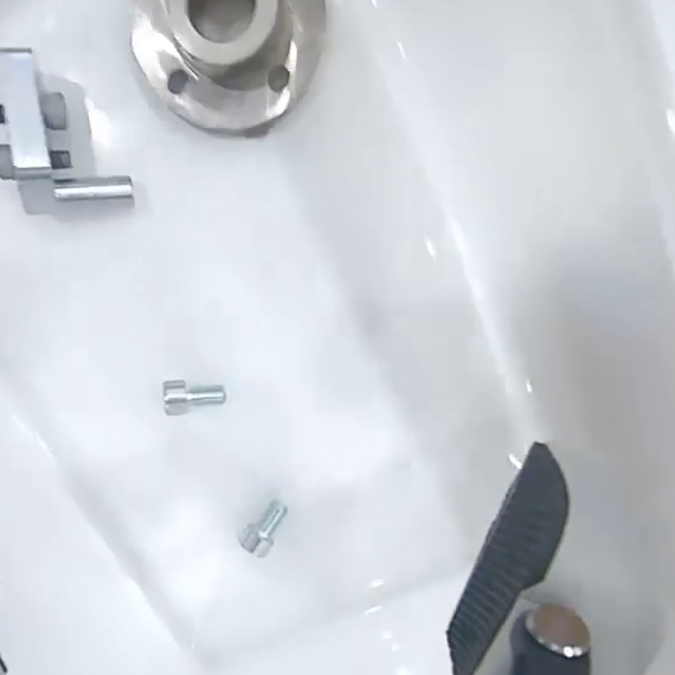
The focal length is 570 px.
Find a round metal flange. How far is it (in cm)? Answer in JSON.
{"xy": [227, 12], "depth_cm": 16.4}
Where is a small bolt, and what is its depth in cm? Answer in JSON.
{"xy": [259, 533], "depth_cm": 22.3}
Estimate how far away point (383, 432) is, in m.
0.211
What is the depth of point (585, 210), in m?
0.167
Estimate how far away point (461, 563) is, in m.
0.227
